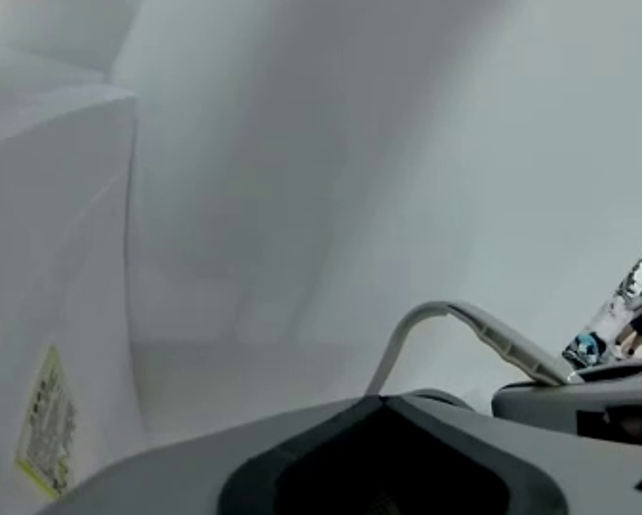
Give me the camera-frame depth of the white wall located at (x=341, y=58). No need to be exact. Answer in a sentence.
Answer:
The white wall located at (x=341, y=58) sits about 19 cm away.
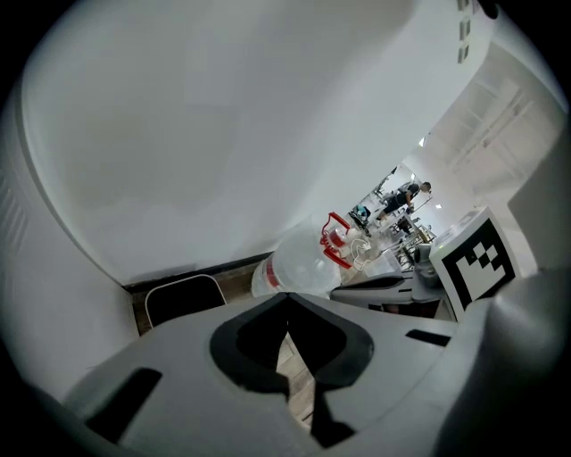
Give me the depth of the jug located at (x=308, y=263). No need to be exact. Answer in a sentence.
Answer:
The jug located at (x=308, y=263) sits about 45 cm away.
